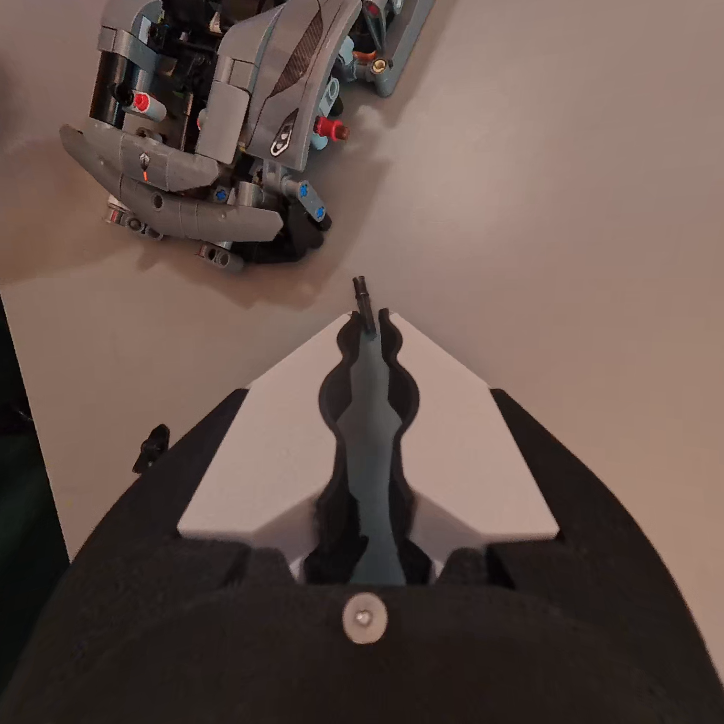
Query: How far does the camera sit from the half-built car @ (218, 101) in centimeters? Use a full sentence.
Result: The scene depth at the half-built car @ (218, 101) is 13 cm.
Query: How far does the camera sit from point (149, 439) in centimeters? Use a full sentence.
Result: The scene depth at point (149, 439) is 17 cm.
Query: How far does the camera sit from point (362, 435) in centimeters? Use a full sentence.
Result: The scene depth at point (362, 435) is 15 cm.
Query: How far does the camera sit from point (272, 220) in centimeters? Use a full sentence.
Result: The scene depth at point (272, 220) is 14 cm.
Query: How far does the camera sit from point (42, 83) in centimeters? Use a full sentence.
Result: The scene depth at point (42, 83) is 22 cm.
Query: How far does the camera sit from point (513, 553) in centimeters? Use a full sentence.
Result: The scene depth at point (513, 553) is 6 cm.
